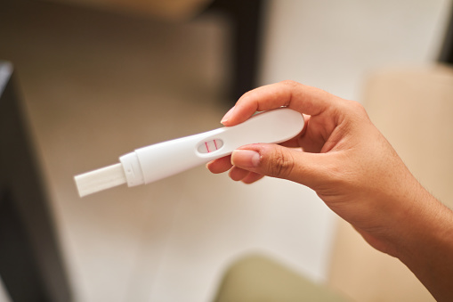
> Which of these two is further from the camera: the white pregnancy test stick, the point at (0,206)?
I think the point at (0,206).
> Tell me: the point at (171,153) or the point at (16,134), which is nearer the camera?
The point at (171,153) sits closer.
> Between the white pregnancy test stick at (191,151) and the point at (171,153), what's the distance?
I'd say 1.2 cm.
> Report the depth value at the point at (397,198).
The camera is 31.7 cm from the point at (397,198).
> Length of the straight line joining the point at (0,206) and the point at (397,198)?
Just about 29.4 cm.
